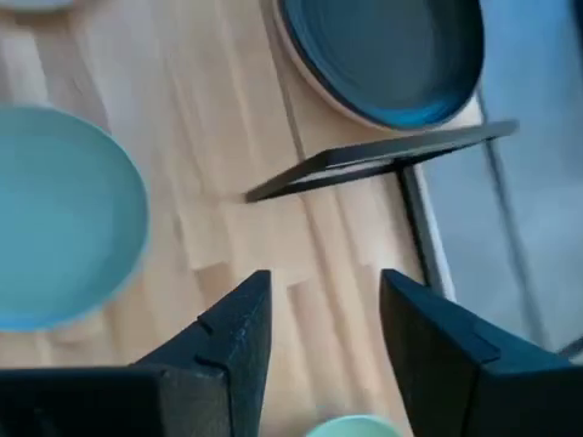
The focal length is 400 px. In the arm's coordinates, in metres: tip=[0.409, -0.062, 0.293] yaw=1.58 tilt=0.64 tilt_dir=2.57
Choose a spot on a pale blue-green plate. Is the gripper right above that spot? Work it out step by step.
Pale blue-green plate: at (23, 210)
Going straight down, the gripper lands at: (185, 283)
Gap right in the image ≈ -0.140 m
Gap up in the image ≈ 0.059 m
Image right, in the arm's axes = (cos(yaw), sin(yaw)) = (cos(1.58), sin(1.58)) = (-0.009, 1.000)
Image up, in the arm's axes = (-sin(yaw), cos(yaw)) = (-1.000, -0.009)
Move = gap right * image right + gap up * image up = -0.140 * (-0.009, 1.000) + 0.059 * (-1.000, -0.009) = (-0.058, -0.141) m
Goal = tip + move = (0.409, -0.062) + (-0.058, -0.141) = (0.351, -0.203) m
Distance to move = sqrt((-0.058)^2 + (-0.141)^2) = 0.152 m
Lined up (within 0.02 m)? 0.152 >= 0.02, so no
